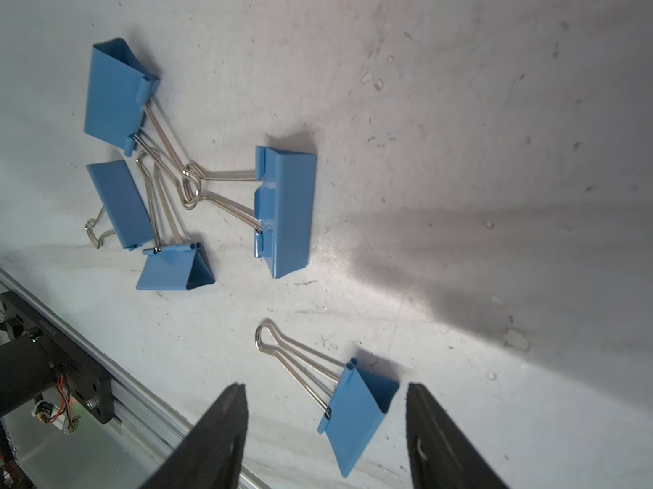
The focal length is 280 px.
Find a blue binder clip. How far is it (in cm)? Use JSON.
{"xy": [116, 188], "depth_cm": 17.3}
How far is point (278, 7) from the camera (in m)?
0.11
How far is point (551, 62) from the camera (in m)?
0.08
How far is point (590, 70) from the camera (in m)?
0.08
